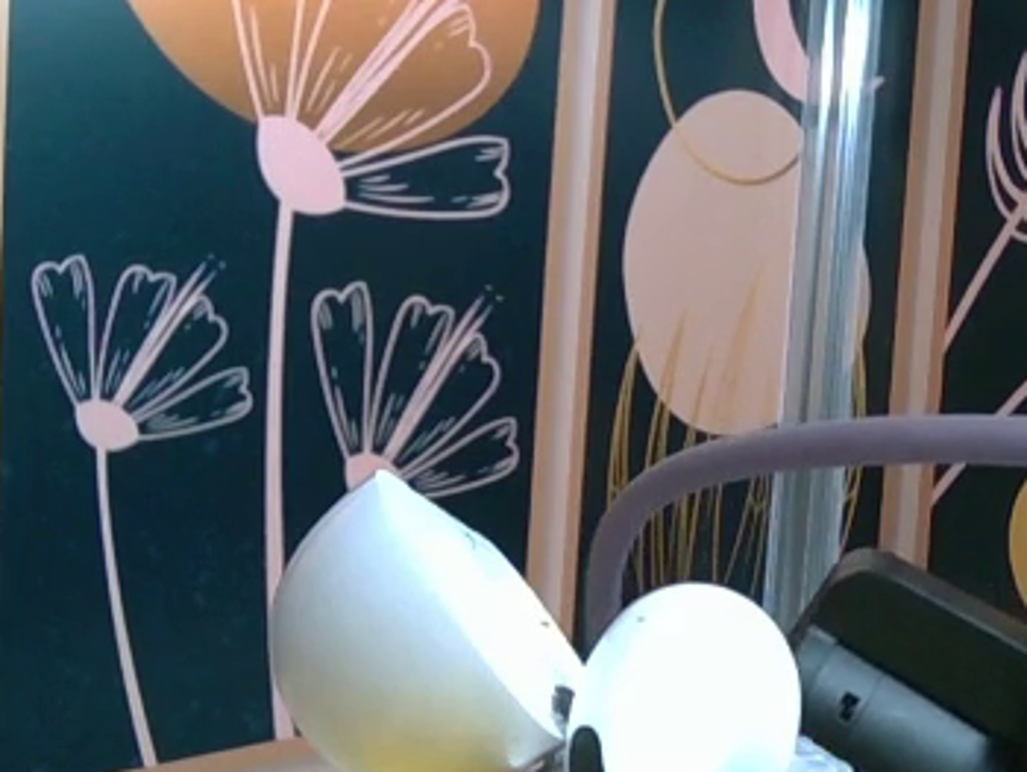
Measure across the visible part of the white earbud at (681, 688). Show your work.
Actual size ≈ 1.7 cm
Edge pixels: (576, 688), (799, 688)
Size in pixels = 799 - 576 = 223 px
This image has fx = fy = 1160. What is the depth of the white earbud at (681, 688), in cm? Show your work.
Depth = focal length × actual size / size in pixels = 1160 × 1.7 / 223 = 8.8 cm
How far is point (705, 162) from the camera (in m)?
0.817
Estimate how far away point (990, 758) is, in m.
0.230
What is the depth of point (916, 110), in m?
0.868
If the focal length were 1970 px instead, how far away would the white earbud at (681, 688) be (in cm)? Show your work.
Depth = focal length × actual size / size in pixels = 1970 × 1.7 / 223 = 15.0 cm
